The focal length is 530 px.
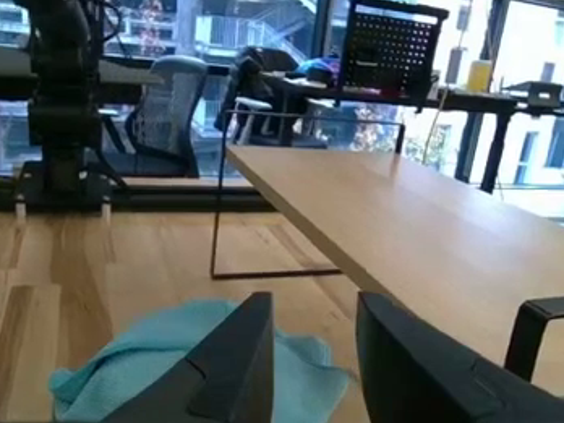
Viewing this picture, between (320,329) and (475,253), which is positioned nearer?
(475,253)

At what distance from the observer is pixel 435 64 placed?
106.57 inches

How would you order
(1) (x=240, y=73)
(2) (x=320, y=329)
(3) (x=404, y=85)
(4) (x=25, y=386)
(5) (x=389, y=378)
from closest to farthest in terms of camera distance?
1. (5) (x=389, y=378)
2. (4) (x=25, y=386)
3. (2) (x=320, y=329)
4. (3) (x=404, y=85)
5. (1) (x=240, y=73)

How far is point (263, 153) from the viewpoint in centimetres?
50.6

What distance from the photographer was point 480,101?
2964mm

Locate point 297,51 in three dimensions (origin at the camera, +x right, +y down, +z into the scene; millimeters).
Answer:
(120, -1267, 4194)

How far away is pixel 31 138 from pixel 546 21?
4885 mm

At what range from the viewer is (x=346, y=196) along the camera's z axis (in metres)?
0.390

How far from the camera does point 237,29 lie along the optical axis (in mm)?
4002

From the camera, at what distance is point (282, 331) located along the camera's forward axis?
0.446m

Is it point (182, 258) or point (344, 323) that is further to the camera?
point (182, 258)

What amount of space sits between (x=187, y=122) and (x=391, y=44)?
1205mm

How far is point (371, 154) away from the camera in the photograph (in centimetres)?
55.2

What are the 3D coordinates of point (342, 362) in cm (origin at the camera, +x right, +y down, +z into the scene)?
(5.2, 13.0, 45.0)

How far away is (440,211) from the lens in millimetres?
384

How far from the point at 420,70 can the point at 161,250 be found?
7.649ft

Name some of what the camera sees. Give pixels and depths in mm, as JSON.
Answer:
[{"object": "light-wood shelf", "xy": [441, 239], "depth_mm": 326}, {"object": "crumpled blue-teal cloth", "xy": [125, 365], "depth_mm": 322}]

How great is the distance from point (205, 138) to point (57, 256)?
341.6 cm
